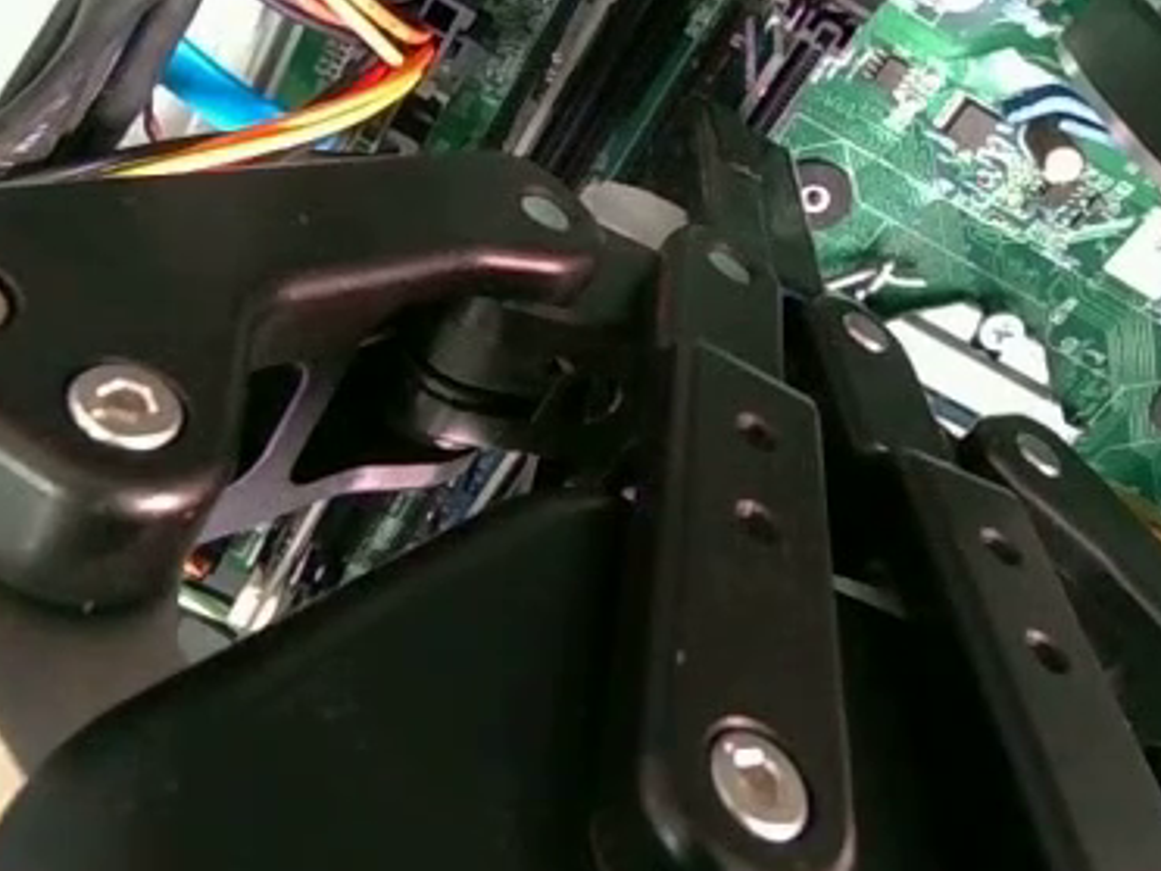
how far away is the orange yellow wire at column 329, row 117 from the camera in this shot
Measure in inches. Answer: 5.9 in.
